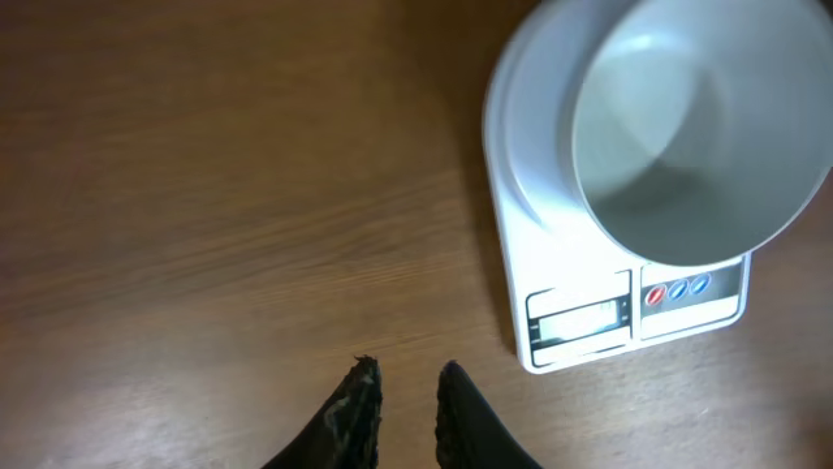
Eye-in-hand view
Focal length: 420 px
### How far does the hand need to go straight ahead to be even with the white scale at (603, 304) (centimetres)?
14.7

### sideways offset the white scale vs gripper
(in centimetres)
11.6 right

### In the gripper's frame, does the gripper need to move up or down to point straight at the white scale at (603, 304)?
down

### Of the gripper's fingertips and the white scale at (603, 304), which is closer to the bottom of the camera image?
the gripper's fingertips

